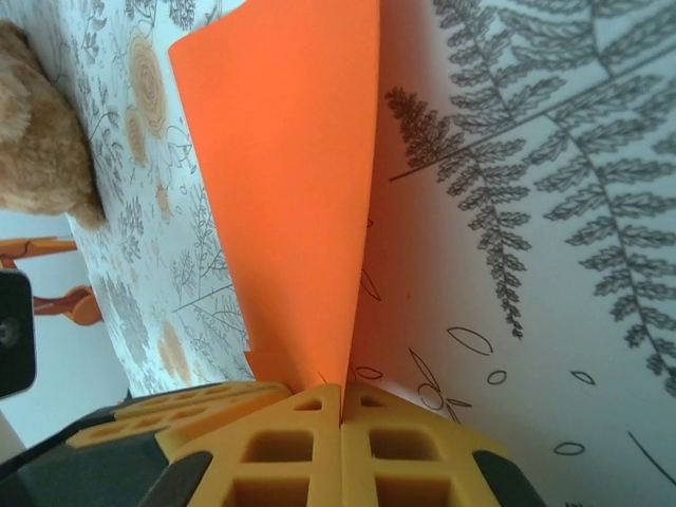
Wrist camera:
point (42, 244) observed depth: 61.1 centimetres
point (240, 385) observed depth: 15.0 centimetres
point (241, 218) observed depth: 13.3 centimetres
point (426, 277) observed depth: 8.4 centimetres
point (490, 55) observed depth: 6.1 centimetres
